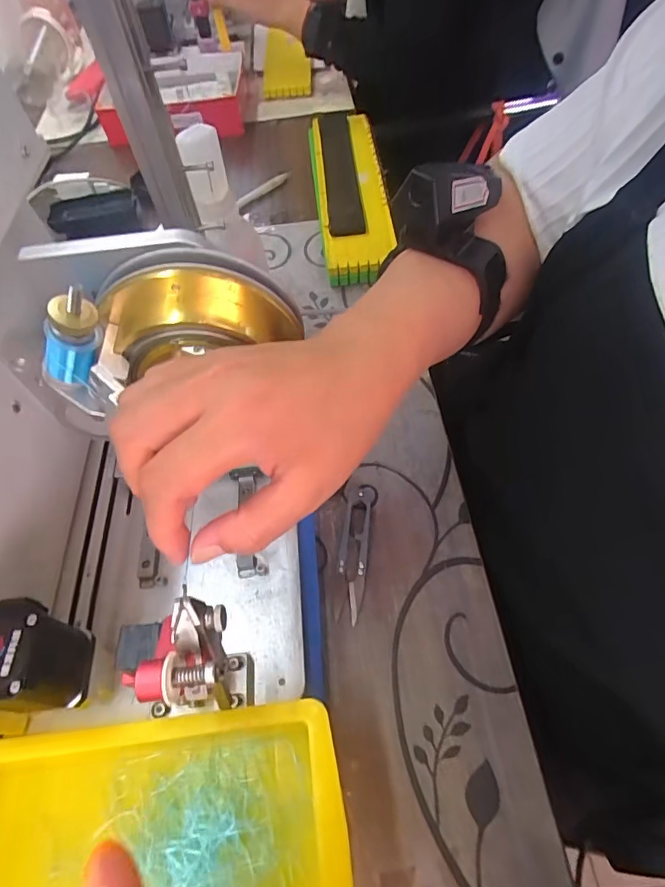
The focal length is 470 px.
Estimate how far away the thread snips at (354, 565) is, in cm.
35.8
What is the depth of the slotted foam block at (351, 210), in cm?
60.7
